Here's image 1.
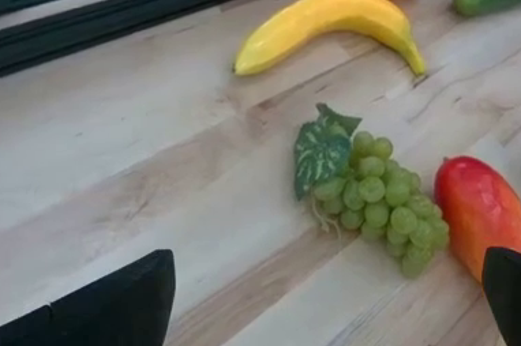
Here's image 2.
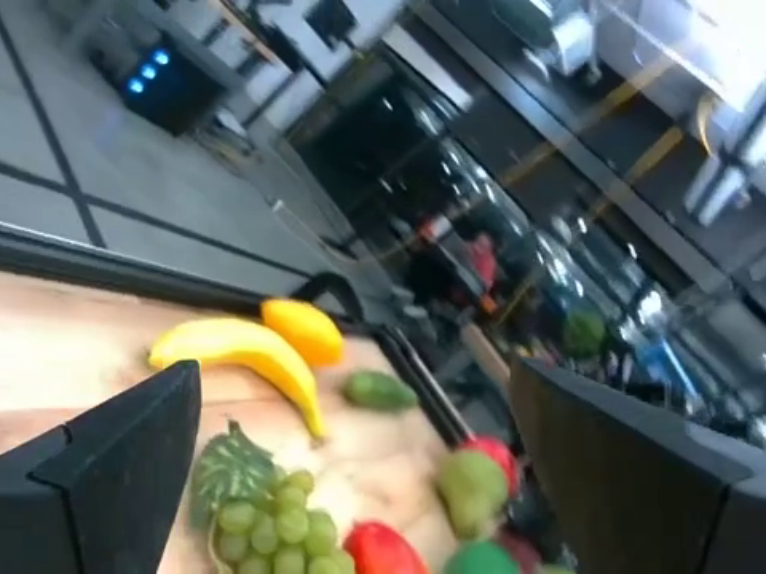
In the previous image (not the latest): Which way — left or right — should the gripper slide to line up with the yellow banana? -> right
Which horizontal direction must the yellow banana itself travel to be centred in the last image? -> right
